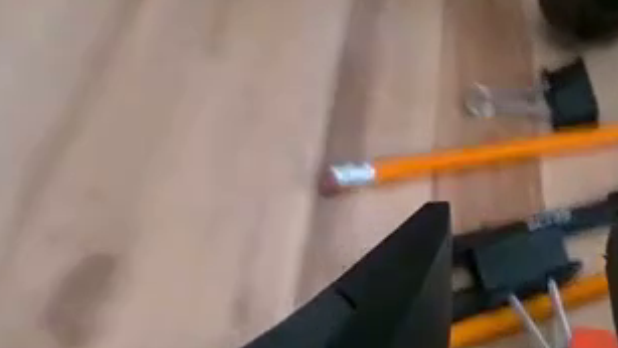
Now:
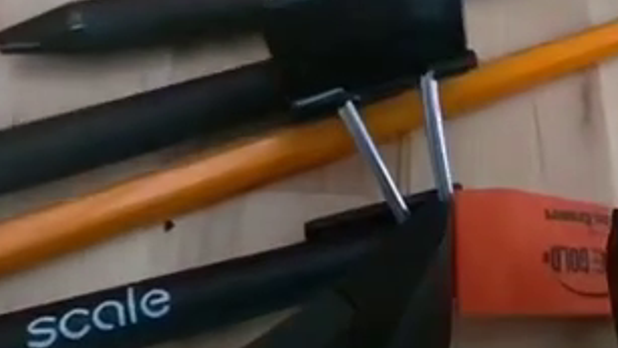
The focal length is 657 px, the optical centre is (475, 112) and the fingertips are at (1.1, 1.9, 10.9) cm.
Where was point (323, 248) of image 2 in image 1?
out of view
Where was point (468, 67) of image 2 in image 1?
[571, 276]
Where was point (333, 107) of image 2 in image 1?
[506, 299]
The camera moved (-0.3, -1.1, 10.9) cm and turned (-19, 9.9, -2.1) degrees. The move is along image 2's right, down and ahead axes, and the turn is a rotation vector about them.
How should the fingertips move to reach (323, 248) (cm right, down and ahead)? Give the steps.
Match in image 1: out of view, so can't triangulate
Depth ≈ 10.8 cm
Right of the camera = (x − centre x) × depth / focal length = (323 − 475) × 10.8 / 657 = -2.5 cm
Down from the camera = (y − centre y) × depth / focal length = (248 − 112) × 10.8 / 657 = 2.2 cm
Offset = (right, down, depth) − fingertips = (-2.5, 2.2, 10.8) − (1.1, 1.9, 10.9) = (-3.6, 0.3, -0.1) cm
Would closing now pinch that exact spot? maybe
